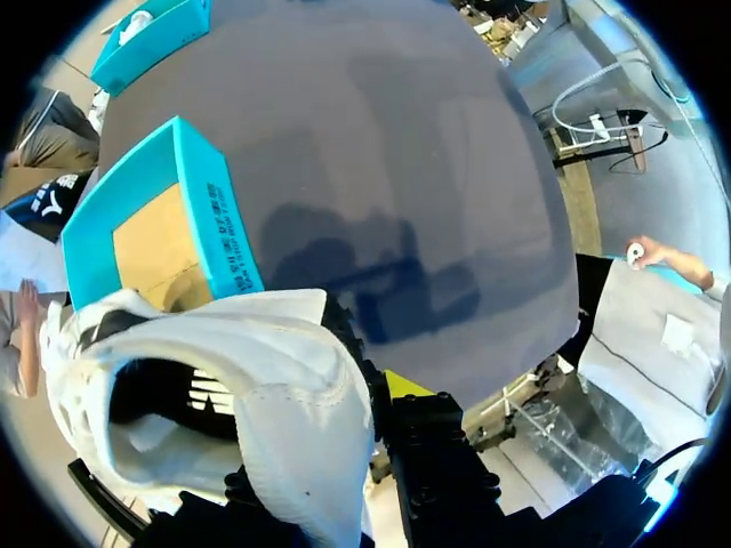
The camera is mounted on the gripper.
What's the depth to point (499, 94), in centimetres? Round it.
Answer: 34 centimetres.
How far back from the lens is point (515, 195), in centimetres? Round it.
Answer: 37 centimetres.
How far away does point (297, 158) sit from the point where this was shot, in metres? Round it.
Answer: 0.31 metres.
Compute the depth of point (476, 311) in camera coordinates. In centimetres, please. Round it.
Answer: 39 centimetres.
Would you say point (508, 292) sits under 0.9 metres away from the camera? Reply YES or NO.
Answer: YES.
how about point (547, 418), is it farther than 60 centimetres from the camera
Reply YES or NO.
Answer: YES.
